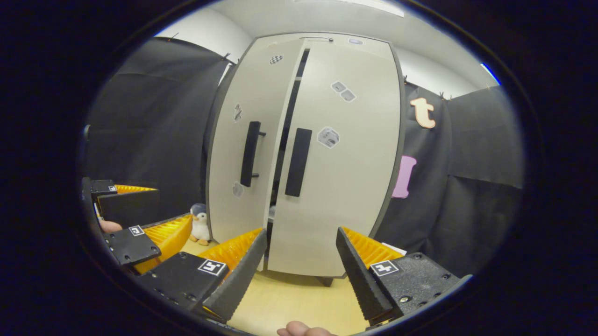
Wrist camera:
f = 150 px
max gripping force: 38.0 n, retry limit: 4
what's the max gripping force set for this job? the max gripping force is 38.0 n.
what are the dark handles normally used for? pulling the doors open
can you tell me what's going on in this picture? a fisheye view shows gripper fingers with yellow ridged pads in front of a pale two-door cabinet, with black fabric and a few decorations around it.
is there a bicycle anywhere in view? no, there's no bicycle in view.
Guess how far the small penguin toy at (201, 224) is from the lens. The camera is 54.3 cm from the small penguin toy at (201, 224).
